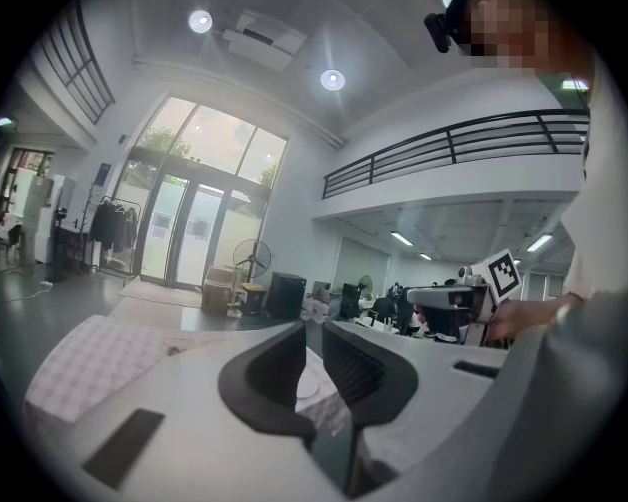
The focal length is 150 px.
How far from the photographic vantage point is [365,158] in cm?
287.9

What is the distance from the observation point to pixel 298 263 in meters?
3.68

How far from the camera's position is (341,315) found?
3829mm

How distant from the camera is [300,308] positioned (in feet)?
9.88

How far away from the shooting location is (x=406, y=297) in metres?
0.22

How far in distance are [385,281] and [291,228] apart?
471.5 cm

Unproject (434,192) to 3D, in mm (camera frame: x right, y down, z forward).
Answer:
(1476, -708, 1488)

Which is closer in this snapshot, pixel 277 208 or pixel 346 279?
pixel 277 208

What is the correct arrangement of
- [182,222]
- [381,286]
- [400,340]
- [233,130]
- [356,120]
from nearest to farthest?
[400,340] → [182,222] → [233,130] → [356,120] → [381,286]

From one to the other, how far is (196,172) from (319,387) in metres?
3.89

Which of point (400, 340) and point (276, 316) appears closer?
point (400, 340)

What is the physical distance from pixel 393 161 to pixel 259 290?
3.43 meters

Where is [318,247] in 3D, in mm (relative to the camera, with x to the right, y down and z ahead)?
(120, -95, 4012)

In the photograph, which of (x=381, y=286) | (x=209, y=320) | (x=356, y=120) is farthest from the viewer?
(x=381, y=286)

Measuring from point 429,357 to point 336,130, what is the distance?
5.05 meters

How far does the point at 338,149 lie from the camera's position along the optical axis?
3973mm

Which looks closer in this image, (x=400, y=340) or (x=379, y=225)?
(x=400, y=340)

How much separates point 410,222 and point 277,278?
10.181ft

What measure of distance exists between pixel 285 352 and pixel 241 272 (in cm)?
316.9

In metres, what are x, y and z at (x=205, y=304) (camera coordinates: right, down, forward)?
(-1.862, 0.934, 2.175)

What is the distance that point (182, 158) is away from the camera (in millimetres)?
2222

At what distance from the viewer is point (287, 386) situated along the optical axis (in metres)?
0.08

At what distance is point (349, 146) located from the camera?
3549 millimetres
